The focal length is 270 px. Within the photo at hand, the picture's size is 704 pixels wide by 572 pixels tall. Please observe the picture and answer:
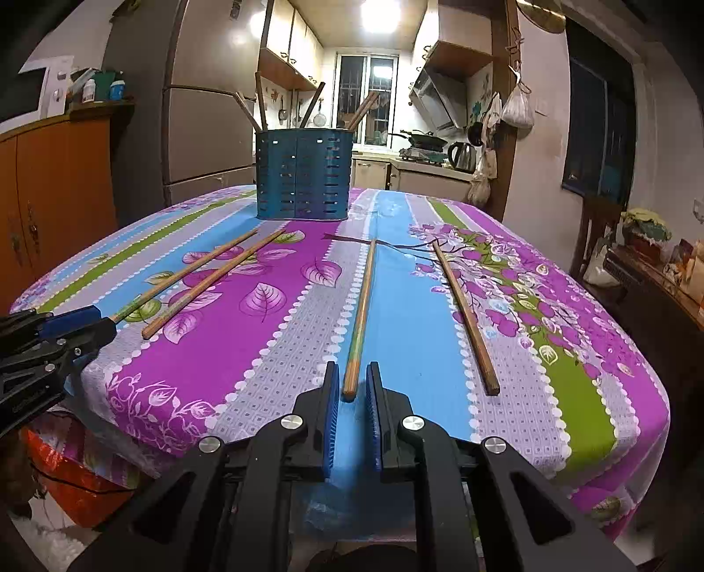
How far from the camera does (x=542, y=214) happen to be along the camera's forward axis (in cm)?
118.7

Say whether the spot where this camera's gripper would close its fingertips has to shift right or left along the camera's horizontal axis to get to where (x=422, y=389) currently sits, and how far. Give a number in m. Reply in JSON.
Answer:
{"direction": "right", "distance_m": 0.036}

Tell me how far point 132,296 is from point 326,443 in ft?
0.73

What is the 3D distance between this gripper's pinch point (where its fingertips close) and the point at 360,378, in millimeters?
8

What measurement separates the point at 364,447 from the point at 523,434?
79mm

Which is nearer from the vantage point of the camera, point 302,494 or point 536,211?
point 302,494

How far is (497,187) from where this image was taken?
3.978 ft

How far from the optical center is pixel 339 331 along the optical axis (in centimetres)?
16.8

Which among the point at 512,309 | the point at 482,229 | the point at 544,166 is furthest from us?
the point at 544,166

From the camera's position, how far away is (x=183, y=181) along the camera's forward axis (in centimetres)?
74.4

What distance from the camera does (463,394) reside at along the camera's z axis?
0.413 ft

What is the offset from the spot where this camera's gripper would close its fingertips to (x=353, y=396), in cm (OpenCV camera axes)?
(0.1, 0.9, -0.7)

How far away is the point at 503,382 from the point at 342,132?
0.36 m

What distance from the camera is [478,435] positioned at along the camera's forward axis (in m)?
0.10

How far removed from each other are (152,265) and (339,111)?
355.8cm

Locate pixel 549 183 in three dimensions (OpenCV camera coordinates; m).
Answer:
(1.100, -0.645, 1.092)

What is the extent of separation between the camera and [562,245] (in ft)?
4.12

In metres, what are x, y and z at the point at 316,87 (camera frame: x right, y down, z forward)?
(-0.405, -2.506, 2.458)

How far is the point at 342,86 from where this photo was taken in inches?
105.43

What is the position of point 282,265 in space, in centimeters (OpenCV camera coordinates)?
(-6.4, -3.3, 25.0)

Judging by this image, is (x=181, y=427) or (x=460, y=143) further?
(x=460, y=143)

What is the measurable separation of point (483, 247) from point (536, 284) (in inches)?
4.16

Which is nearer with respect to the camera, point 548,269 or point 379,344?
point 379,344

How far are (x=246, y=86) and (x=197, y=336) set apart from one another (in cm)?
128.2

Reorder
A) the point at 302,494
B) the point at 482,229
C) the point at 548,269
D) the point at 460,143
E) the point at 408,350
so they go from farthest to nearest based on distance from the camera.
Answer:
the point at 460,143 > the point at 482,229 > the point at 548,269 > the point at 408,350 > the point at 302,494

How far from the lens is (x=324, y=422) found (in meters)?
0.08

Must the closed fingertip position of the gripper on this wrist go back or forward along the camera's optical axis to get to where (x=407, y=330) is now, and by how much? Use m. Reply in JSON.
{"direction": "forward", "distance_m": 0.043}
